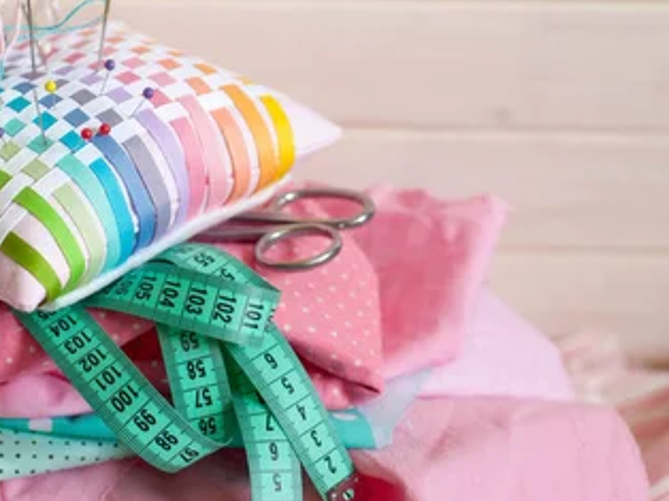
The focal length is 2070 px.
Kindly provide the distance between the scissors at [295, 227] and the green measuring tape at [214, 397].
66 mm
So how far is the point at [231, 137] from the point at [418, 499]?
114 mm
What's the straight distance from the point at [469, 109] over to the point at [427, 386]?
117 mm
